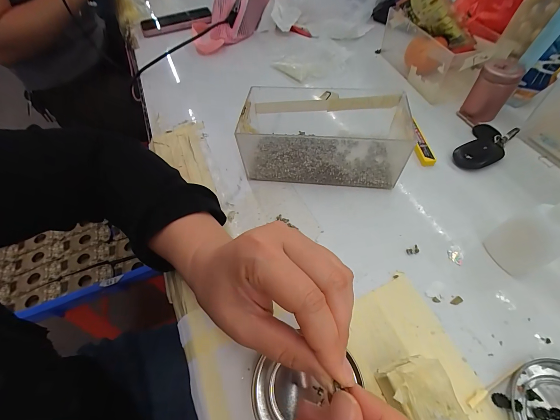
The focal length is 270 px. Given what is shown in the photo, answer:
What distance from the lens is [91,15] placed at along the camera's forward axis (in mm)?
774

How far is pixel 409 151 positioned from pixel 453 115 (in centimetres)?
19.4

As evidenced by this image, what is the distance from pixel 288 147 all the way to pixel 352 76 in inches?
10.34

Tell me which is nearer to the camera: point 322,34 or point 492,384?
point 492,384

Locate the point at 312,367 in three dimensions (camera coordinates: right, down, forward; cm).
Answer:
(1.7, 8.0, 13.7)

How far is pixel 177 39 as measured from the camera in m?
0.59

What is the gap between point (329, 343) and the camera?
0.13m

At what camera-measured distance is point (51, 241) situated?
612 millimetres

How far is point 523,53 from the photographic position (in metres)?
0.34

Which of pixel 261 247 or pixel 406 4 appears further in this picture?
pixel 406 4

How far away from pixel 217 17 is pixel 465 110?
512mm

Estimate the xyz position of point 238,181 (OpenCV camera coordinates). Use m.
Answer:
(-0.052, -0.035, 0.330)

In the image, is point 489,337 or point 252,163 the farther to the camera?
point 252,163

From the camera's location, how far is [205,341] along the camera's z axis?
22.4 cm

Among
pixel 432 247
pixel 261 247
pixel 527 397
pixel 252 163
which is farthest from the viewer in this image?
pixel 252 163

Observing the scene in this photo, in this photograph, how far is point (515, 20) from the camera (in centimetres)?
35.0

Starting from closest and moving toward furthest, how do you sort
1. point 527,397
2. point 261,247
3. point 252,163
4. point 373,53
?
point 261,247 → point 527,397 → point 252,163 → point 373,53

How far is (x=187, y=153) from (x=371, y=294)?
283 mm

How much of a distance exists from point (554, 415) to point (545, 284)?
0.10 meters

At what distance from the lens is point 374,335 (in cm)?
22.1

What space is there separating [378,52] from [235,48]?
0.933 ft

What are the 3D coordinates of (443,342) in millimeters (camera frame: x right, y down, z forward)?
(133, 107, 216)

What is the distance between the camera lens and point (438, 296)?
0.24m
